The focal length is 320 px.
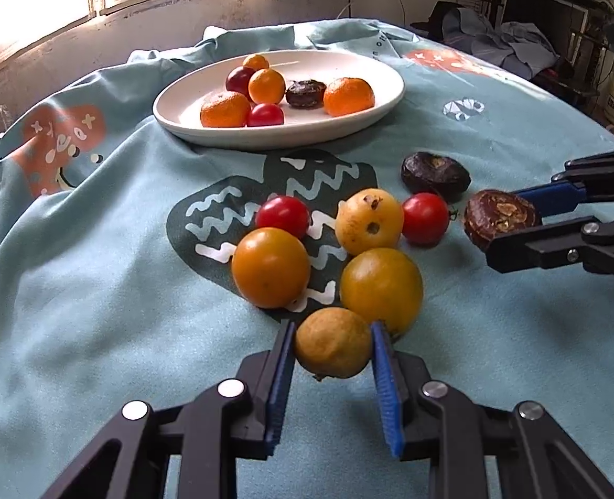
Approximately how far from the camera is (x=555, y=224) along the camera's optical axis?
105mm

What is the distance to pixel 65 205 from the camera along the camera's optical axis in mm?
198

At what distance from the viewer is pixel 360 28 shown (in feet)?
1.438

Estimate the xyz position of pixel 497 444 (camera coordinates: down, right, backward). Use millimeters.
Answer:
(48, 46, -58)

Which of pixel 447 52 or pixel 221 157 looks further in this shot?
pixel 447 52

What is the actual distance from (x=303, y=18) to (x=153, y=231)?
116.4 centimetres

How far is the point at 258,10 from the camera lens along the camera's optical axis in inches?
35.25

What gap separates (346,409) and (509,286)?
0.117 meters

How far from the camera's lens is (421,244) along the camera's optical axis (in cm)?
18.5

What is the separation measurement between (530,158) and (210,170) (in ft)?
0.917

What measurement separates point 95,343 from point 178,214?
10.0 centimetres

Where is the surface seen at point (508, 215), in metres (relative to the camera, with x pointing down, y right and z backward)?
(-0.016, 0.092, -0.127)

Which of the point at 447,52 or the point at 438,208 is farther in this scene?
the point at 447,52

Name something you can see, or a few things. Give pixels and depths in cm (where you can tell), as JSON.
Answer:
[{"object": "pale yellow fruit", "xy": [368, 220], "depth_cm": 16.1}, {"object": "dark water chestnut", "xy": [434, 171]}, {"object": "small dull-yellow fruit", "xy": [332, 343], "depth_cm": 10.5}, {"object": "white plate", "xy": [384, 94]}, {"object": "table", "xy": [68, 311], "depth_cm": 15.2}]

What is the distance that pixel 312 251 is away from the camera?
0.185 metres

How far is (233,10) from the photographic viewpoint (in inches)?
33.86

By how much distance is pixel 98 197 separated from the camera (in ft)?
0.721

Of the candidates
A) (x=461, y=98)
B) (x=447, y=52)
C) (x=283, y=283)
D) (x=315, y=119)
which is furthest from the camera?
(x=447, y=52)
